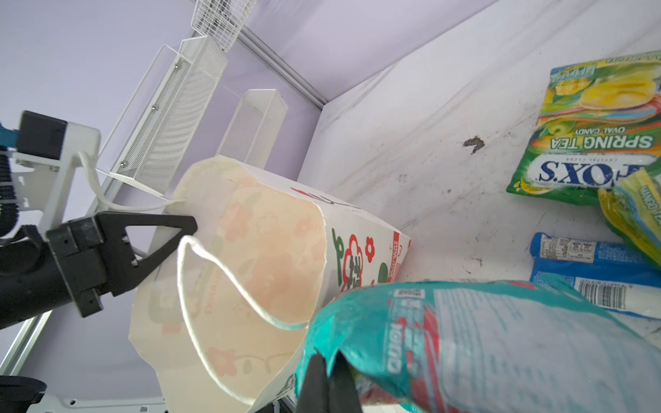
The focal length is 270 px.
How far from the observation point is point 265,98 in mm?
698

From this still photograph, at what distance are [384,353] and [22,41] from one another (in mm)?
818

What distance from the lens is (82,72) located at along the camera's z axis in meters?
0.561

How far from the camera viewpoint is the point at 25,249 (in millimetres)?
199

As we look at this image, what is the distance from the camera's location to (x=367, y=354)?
0.078 m

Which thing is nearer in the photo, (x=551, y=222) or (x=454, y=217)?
(x=551, y=222)

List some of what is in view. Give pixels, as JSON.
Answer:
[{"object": "teal packet", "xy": [485, 346]}]

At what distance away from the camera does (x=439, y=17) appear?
56.2 centimetres

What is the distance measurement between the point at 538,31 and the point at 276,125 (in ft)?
1.705

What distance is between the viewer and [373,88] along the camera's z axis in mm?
687

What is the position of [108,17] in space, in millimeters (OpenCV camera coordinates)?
(-487, -388, 589)

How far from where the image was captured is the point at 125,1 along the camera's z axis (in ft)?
1.996

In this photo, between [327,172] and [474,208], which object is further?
[327,172]

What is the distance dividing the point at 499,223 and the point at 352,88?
62.9cm

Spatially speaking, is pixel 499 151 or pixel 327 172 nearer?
pixel 499 151

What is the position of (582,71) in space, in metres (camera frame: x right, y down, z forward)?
(0.270, -0.135, 0.297)

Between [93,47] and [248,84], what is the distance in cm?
34.3

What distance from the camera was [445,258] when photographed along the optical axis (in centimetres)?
35.9
